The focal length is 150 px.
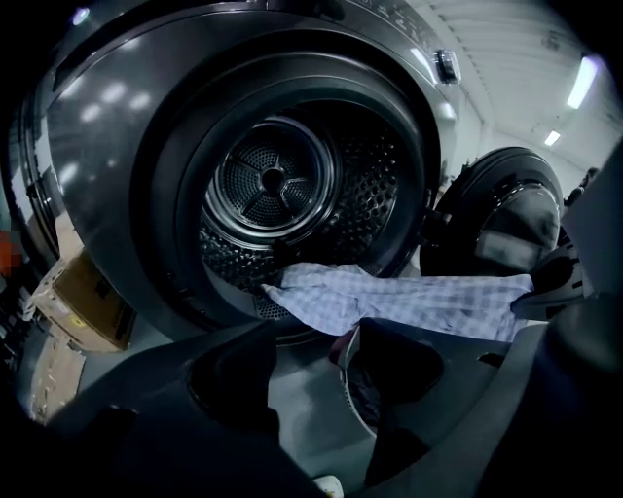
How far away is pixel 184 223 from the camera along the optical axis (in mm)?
103

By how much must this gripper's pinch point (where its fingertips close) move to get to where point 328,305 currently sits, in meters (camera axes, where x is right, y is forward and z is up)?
(0.017, 0.174, -0.063)

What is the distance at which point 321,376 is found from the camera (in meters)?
0.403

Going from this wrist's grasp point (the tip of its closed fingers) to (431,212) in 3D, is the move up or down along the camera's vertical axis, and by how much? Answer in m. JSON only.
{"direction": "up", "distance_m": 0.126}

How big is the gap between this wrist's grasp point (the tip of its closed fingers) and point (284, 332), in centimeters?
21.7

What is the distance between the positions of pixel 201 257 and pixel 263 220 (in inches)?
20.33

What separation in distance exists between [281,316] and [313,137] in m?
0.609

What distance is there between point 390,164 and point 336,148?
0.261m

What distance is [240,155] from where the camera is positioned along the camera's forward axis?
44.2cm

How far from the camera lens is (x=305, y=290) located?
0.983 ft

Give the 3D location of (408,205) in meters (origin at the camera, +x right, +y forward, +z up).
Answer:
(0.195, 0.276, 0.090)

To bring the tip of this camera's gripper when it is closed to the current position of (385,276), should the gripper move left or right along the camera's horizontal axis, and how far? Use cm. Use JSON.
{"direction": "right", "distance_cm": 17.1}

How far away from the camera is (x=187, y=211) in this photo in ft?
0.327

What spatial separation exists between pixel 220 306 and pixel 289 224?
53.8 centimetres

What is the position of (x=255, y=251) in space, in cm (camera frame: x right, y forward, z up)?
(-25.4, 59.6, -1.4)

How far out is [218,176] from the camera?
0.445 m

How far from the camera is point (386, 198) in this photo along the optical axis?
423 millimetres

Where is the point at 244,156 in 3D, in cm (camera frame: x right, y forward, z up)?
(-25.5, 44.9, 33.1)

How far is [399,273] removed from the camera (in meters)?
0.361

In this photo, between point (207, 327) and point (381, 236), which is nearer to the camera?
point (207, 327)

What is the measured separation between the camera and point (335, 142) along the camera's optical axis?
0.503m

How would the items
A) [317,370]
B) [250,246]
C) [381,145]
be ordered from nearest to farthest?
[381,145] → [317,370] → [250,246]

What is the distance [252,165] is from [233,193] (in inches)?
4.98

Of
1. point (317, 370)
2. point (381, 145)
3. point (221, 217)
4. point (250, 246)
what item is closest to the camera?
point (381, 145)

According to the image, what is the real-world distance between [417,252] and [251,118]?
42.0cm

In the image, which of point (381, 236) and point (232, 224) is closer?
point (381, 236)

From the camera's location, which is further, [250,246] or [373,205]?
[250,246]
